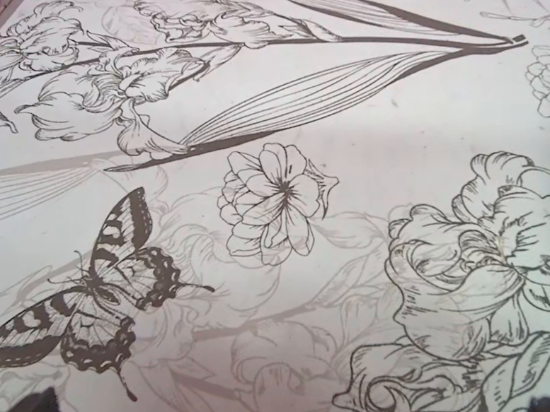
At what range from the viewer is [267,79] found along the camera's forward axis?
0.268 metres

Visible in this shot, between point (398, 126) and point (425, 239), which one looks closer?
point (425, 239)

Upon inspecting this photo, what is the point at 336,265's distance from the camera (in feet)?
0.658

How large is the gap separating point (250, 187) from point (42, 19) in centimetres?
20.3

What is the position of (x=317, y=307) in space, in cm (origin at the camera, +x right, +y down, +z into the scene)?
(1.7, 3.6, 19.1)

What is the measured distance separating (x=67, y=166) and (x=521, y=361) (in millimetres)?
216

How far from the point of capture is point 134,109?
10.30 inches

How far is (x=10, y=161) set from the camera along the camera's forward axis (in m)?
0.246

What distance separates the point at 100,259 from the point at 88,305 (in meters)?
0.020

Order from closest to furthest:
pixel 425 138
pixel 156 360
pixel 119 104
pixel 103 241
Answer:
pixel 156 360 < pixel 103 241 < pixel 425 138 < pixel 119 104

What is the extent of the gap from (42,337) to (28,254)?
39mm

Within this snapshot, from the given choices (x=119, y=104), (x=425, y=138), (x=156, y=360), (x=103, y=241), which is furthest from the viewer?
(x=119, y=104)

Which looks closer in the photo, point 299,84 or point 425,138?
point 425,138

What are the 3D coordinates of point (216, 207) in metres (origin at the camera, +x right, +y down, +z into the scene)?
(-0.026, -0.001, 0.221)

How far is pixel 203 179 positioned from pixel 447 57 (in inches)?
6.18

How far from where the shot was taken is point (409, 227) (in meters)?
0.208

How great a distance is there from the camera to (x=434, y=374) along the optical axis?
0.174 metres

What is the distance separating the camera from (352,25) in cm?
29.2

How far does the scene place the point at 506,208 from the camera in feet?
0.686

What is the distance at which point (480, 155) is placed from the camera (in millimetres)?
227

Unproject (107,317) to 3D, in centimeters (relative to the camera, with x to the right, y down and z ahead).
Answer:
(-6.5, 4.0, 19.6)

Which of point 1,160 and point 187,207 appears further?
point 1,160

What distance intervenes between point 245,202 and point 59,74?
0.148 metres
